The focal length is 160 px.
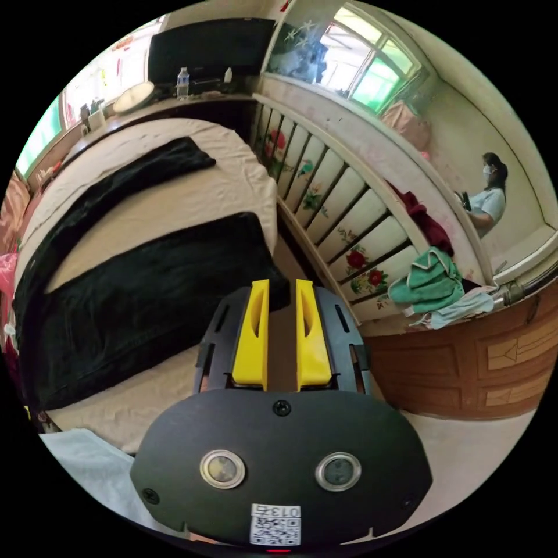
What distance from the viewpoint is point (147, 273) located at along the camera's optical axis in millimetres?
257

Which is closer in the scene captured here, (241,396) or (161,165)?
(241,396)

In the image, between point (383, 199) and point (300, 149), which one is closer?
point (383, 199)

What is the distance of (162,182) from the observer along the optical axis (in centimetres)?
34.1

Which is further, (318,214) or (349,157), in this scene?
(318,214)

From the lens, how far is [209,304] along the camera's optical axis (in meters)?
0.279

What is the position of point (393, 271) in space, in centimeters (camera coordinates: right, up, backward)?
(47.7, 5.1, -59.0)

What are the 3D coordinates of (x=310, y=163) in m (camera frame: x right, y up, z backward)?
(0.155, 0.633, -0.717)

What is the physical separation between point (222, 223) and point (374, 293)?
0.738 m

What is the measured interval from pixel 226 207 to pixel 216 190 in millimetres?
73

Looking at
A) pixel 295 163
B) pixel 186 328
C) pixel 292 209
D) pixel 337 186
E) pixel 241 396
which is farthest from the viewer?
pixel 292 209

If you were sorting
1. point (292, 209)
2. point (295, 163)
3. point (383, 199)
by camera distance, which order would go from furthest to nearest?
point (292, 209) > point (295, 163) > point (383, 199)

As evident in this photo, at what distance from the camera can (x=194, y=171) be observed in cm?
37.5

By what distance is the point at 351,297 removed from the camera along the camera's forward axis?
0.897m

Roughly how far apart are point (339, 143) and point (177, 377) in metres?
0.930

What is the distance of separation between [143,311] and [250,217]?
291 millimetres

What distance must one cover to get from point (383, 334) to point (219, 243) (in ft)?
3.348

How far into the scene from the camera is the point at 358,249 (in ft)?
2.345

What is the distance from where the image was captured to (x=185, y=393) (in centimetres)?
22.3

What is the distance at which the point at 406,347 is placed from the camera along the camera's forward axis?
802 mm

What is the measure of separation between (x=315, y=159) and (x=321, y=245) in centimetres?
48.7

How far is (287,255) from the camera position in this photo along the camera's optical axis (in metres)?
1.329

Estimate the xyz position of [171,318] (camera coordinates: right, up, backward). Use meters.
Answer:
(-0.195, -0.063, -0.250)
